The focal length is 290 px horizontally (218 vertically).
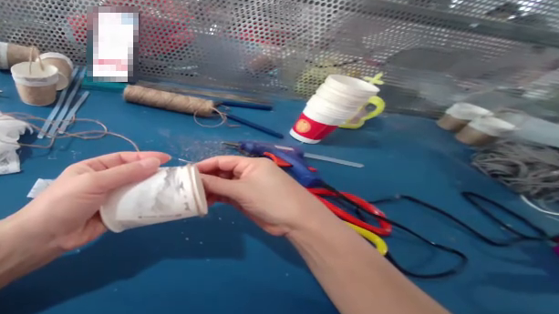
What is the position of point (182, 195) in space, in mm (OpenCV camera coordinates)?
(-65, 37, 199)

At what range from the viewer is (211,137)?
464mm

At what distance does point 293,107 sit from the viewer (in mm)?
695

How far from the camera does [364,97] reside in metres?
0.519

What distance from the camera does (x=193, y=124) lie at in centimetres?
47.4

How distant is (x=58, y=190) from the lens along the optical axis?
155 millimetres

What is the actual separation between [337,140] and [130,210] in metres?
0.498

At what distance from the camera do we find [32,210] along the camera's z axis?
0.143m

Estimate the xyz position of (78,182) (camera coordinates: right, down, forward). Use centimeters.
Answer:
(-12.8, 2.5, 16.2)

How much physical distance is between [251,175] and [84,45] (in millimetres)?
508

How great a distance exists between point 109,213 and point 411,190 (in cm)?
46.6

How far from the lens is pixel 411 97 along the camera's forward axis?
97.5cm

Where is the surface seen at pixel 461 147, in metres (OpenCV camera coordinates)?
(0.337, -0.029, 0.807)

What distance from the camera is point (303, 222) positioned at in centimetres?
24.1

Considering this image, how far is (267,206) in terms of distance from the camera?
242 millimetres
